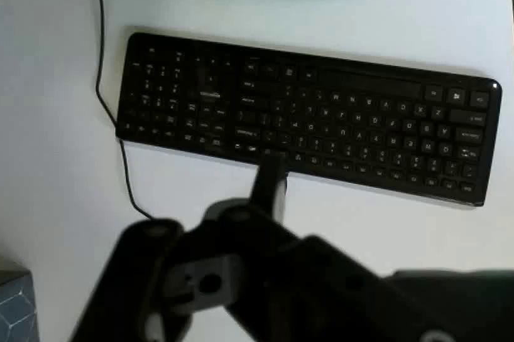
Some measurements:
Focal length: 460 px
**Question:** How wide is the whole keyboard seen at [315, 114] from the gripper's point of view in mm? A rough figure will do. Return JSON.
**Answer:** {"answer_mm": 137}

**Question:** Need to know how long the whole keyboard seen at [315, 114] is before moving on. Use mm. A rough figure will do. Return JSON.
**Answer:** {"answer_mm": 452}

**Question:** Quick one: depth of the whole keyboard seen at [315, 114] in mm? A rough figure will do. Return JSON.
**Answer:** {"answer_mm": 529}

